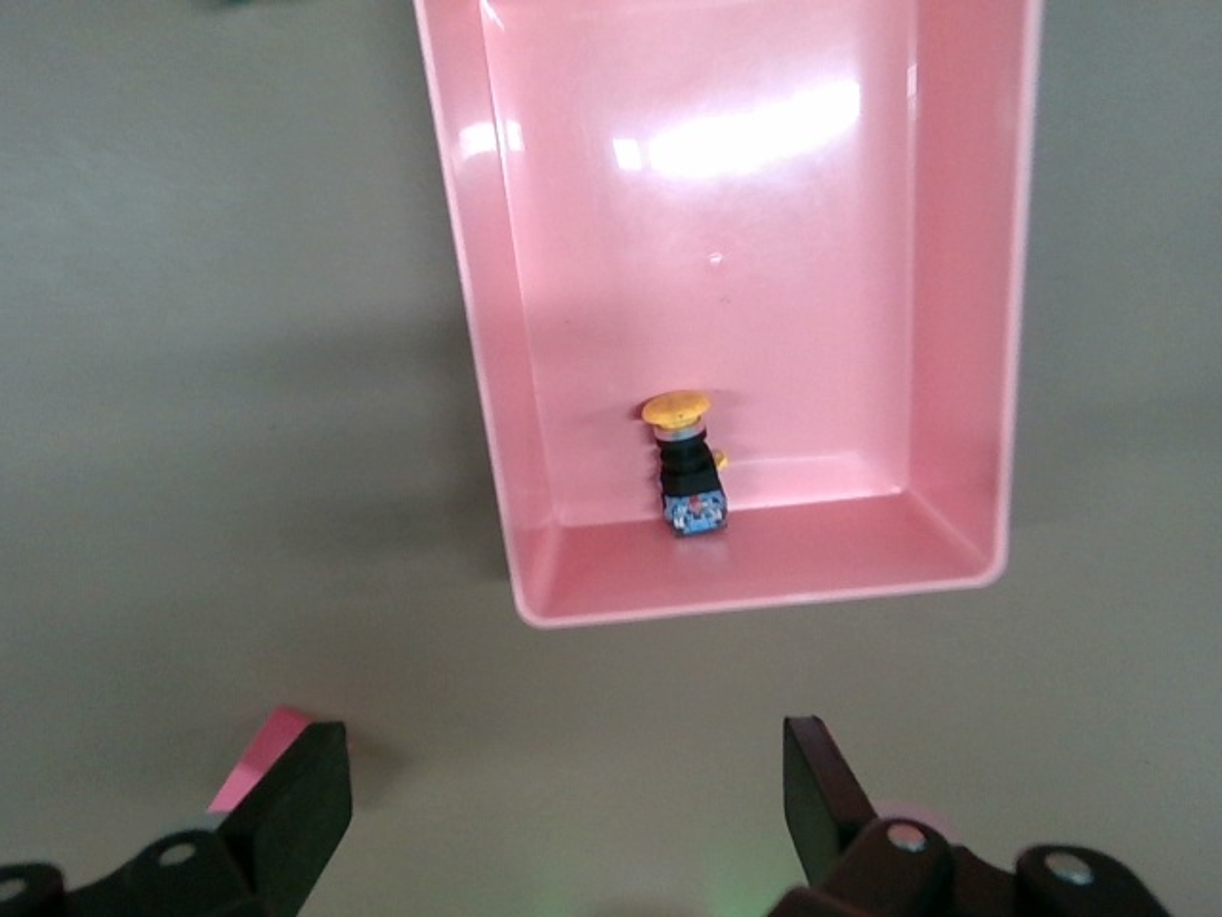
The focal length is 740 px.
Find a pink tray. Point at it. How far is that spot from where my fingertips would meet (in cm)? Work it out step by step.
Where the fingertips would meet: at (566, 730), depth ~ 16.4 cm
Pink tray: at (753, 201), depth ~ 39.7 cm
Ahead = object depth - fingertip depth = 39.7 - 16.4 = 23.3 cm
Right of the fingertips ~ 8.5 cm
Down from the fingertips ~ -20.0 cm
Straight-line distance = sqrt(ahead**2 + right**2 + down**2) = sqrt(23.3**2 + 8.5**2 + (-20.0)**2) = 31.9 cm
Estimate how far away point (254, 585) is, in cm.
48.1
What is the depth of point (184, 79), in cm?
38.2
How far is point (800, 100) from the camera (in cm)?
38.0
